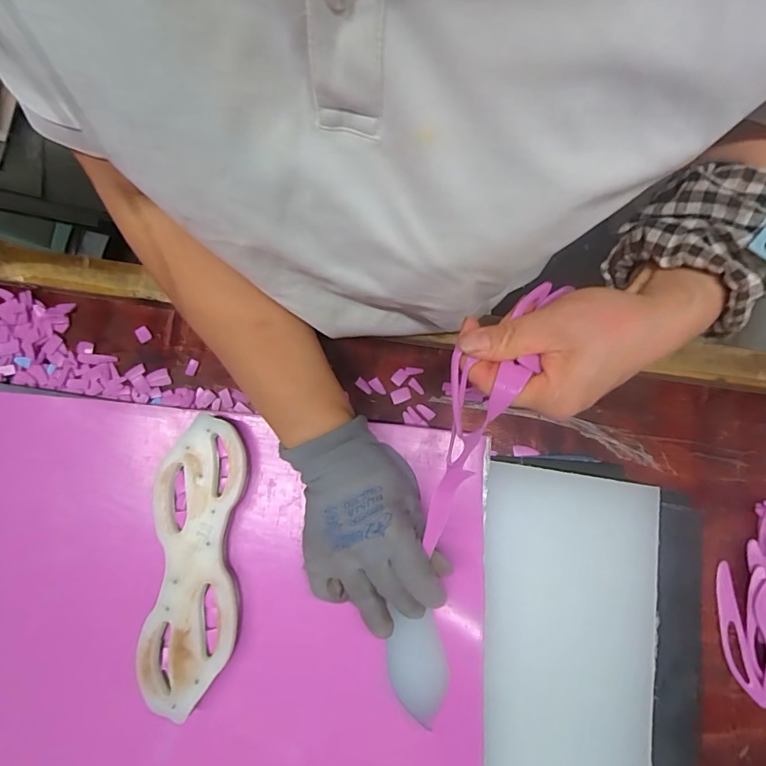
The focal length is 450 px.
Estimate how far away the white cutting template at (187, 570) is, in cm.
32.9
